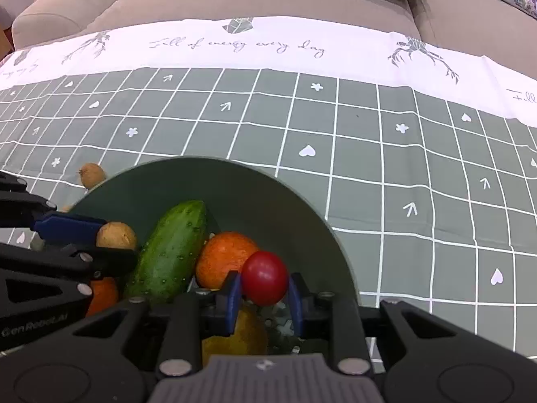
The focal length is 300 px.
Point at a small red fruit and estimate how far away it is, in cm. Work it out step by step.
Position in the image: (264, 273)
Edge pixels: (264, 251), (264, 305)
Span in pixels = 305 - 251 = 54 px
True span ≈ 2.8 cm
Depth = focal length · true span / span in pixels = 300 · 2.8 / 54 = 15.6 cm
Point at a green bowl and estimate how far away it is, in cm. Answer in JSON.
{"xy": [244, 200], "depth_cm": 19.1}
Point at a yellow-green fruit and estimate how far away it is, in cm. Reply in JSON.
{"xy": [248, 339], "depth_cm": 15.5}
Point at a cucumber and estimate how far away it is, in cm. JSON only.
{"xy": [169, 253], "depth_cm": 18.2}
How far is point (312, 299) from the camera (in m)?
0.111
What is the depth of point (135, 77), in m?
0.365
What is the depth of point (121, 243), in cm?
17.2
